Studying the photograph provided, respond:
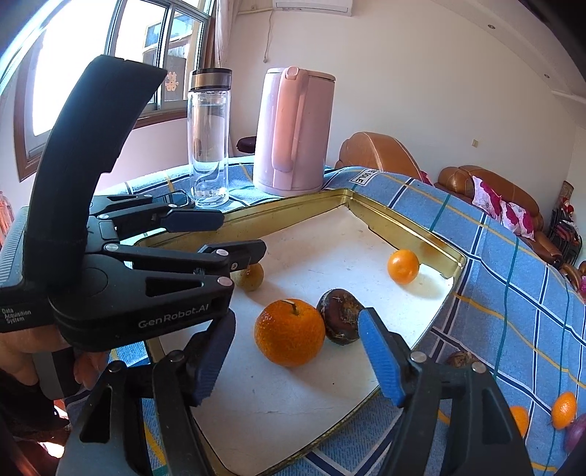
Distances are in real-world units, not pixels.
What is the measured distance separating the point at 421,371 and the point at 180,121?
1.76 metres

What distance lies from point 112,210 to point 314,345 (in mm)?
165

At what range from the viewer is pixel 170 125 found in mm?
1179

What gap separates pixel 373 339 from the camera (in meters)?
0.10

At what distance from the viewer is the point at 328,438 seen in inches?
4.11

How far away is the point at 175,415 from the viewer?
0.151 feet

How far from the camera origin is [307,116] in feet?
0.99

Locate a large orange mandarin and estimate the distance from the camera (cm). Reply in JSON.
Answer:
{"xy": [289, 332], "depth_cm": 12.6}

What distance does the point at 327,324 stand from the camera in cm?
14.5

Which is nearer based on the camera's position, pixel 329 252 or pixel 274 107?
pixel 329 252

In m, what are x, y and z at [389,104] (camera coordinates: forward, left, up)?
(1.811, -0.975, 1.532)

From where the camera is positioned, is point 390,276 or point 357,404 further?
point 390,276

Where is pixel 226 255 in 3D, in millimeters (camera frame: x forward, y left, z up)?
(121, 38, -2)

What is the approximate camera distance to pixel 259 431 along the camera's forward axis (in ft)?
0.33

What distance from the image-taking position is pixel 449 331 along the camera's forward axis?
0.580 ft

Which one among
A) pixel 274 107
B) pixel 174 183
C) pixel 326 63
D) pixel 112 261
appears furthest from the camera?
pixel 326 63

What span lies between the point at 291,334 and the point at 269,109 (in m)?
0.34

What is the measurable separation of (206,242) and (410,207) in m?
0.30
